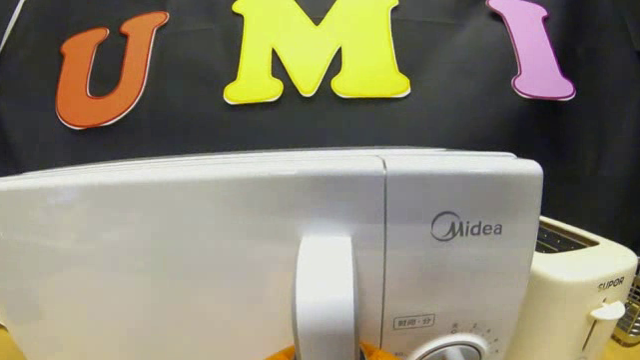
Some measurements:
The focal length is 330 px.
1. Taking depth into account, what's the distance between the spot at pixel (124, 349) and the white microwave at (153, 280) (cm)? Just the number.
6.5
2. Which of the spot at pixel (124, 349) or the cream toaster at (572, 310) is the shorter distance from the camera?
spot at pixel (124, 349)
3. Is the white microwave at (153, 280) at less than 20 centimeters from the camera? Write 1 for yes and 0 for no.
1
4. Please determine how far apart the cream toaster at (572, 310) and the control panel at (462, 280) are. (Unit: cm) Just the number.
13.3
5. Which is nearer to the camera, would you say: the spot at pixel (123, 63) or the spot at pixel (370, 310)?
spot at pixel (370, 310)
